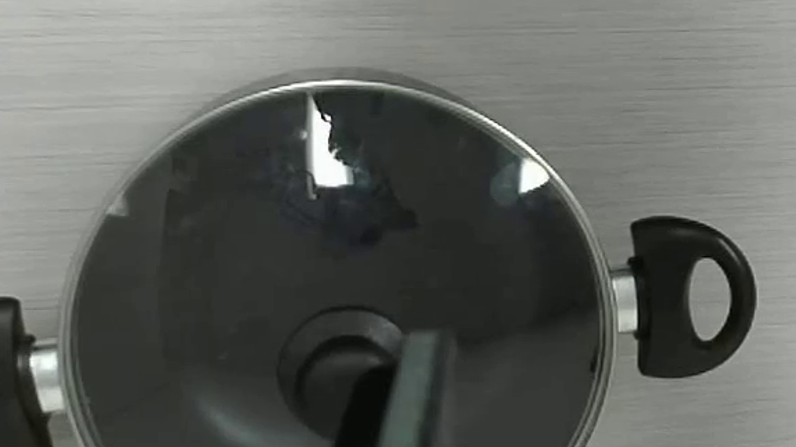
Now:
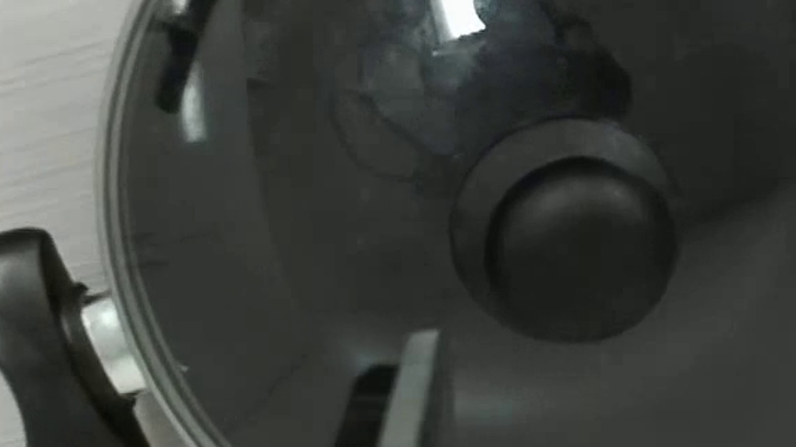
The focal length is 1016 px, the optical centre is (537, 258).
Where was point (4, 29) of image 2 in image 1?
[0, 130]
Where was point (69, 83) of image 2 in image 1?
[39, 175]
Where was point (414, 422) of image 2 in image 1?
on the gripper
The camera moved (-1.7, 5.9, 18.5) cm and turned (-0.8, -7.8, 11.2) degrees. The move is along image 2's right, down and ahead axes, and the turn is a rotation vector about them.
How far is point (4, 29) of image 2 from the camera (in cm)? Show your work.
Match in image 1: (0, 130)
Lens distortion: small
Without the rotation = (0, 130) rotated by (0.8, 7.8, -11.2) degrees = (150, 211)
Disparity in y = 211 - 29 = 182 px
Pixels from centre = 211 - 258 = -47 px
Depth = (focal length * move down - pixels from centre * move ahead) / disparity = (1016 * 5.9 - (-47) * 18.5) / 182 = (5994.4 - (-869.5)) / 182 = 6863.9 / 182 = 37.7 cm
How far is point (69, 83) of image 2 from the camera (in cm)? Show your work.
Match in image 1: (39, 175)
Lens distortion: small
Without the rotation = (39, 175) rotated by (0.8, 7.8, -11.2) degrees = (192, 246)
Disparity in y = 246 - 83 = 163 px
Pixels from centre = 246 - 258 = -12 px
Depth = (focal length * move down - pixels from centre * move ahead) / disparity = (1016 * 5.9 - (-12) * 18.5) / 163 = (5994.4 - (-222)) / 163 = 6216.4 / 163 = 38.1 cm
